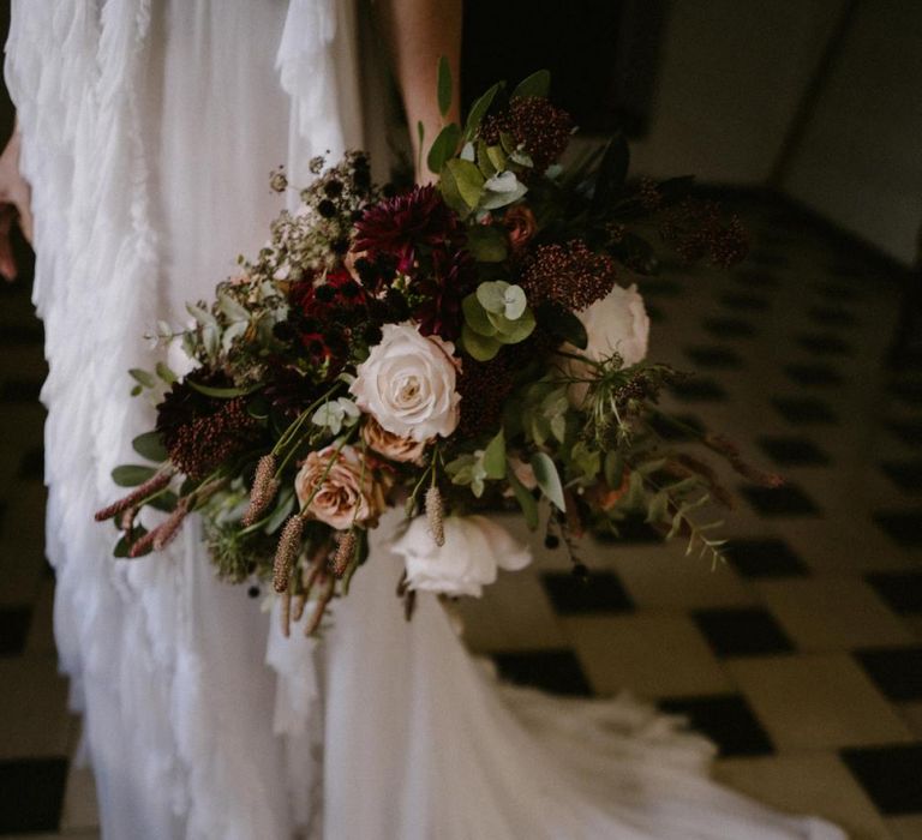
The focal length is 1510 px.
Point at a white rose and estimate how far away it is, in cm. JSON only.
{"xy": [459, 555], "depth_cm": 116.9}
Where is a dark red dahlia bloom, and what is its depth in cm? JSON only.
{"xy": [407, 226], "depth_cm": 101.1}
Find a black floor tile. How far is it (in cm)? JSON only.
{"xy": [723, 723], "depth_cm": 182.1}
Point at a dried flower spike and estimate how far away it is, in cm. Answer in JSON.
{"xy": [287, 552], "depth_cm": 101.0}
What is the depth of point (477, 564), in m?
1.178
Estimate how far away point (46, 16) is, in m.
1.171
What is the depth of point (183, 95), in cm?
118.0
